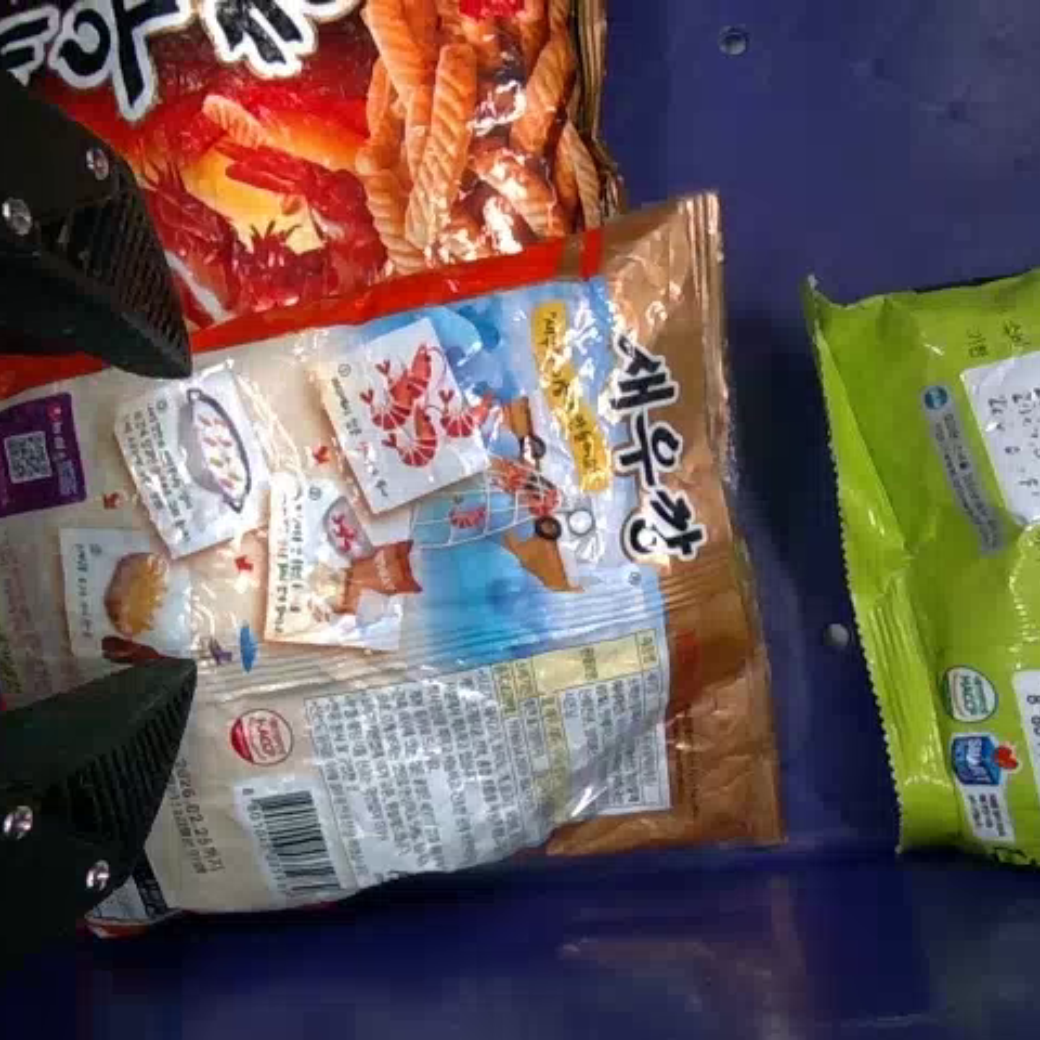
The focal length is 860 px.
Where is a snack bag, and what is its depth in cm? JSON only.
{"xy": [479, 655], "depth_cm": 20.6}
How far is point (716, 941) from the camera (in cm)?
19.2
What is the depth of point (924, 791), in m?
0.205
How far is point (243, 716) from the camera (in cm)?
20.8
